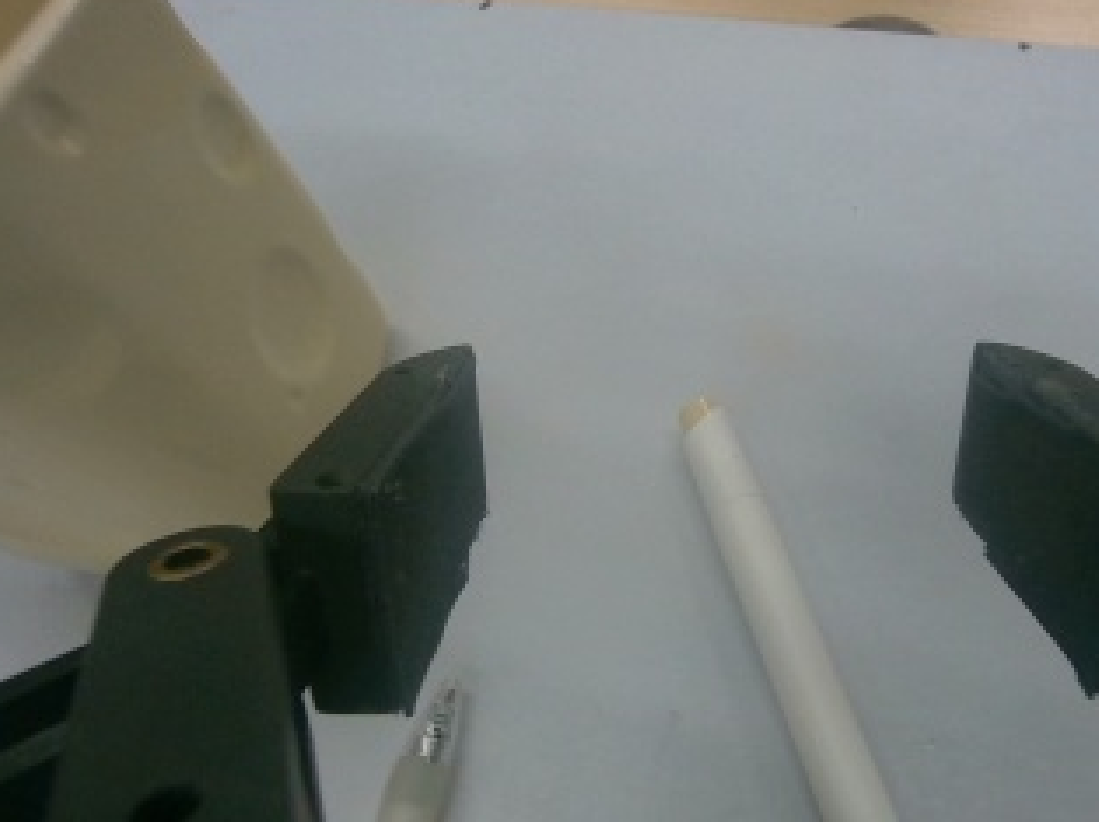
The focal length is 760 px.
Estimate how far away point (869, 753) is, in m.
0.145
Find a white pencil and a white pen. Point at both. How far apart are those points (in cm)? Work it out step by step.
White pencil: at (820, 718), depth ~ 14.7 cm
White pen: at (414, 781), depth ~ 15.3 cm
Difference across the image ~ 8.2 cm
Depth difference = 15.3 - 14.7 = 0.6 cm
Straight-line distance = sqrt(difference across the image**2 + depth difference**2) = sqrt(8.2**2 + 0.6**2) = 8.2 cm
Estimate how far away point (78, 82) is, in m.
0.112
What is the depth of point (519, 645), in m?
0.165
